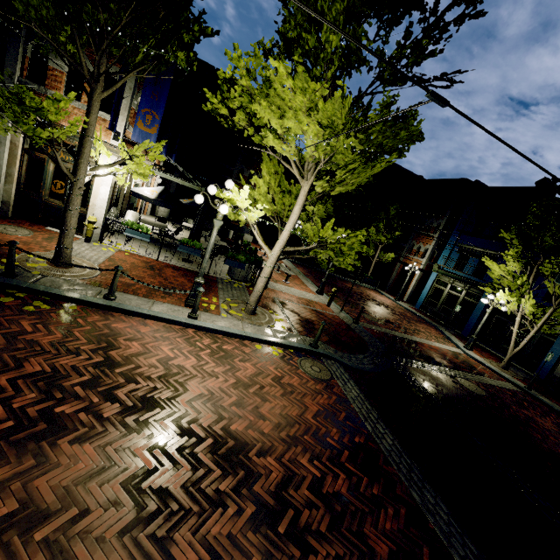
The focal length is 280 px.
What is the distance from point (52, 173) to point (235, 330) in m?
8.56

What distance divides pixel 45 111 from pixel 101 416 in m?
5.51

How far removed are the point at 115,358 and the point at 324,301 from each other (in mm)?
10920

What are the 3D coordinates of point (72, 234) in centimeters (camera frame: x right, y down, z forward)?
(-548, -121, 738)

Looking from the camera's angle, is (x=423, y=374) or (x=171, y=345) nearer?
(x=171, y=345)

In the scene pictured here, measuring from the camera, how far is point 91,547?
2646 millimetres

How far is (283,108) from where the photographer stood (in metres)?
6.24

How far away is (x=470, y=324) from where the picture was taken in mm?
20391

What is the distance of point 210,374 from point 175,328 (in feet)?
5.93

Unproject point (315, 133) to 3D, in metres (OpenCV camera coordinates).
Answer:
(0.79, -3.27, 6.25)

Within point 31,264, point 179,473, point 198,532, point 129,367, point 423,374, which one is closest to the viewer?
point 198,532

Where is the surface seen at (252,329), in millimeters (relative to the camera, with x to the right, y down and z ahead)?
(-804, 1443, 8172)

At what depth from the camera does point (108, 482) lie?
3.21m

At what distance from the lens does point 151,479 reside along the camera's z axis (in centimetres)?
340

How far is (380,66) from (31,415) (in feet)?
29.9

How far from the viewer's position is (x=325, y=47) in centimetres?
553

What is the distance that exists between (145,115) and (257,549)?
1163 cm

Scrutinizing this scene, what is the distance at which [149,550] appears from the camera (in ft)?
9.11

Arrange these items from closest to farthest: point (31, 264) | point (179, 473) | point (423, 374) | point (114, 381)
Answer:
1. point (179, 473)
2. point (114, 381)
3. point (31, 264)
4. point (423, 374)

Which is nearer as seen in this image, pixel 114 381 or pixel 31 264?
pixel 114 381

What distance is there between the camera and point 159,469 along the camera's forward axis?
3.56m

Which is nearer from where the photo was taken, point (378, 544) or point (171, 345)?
point (378, 544)

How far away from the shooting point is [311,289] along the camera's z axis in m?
16.4
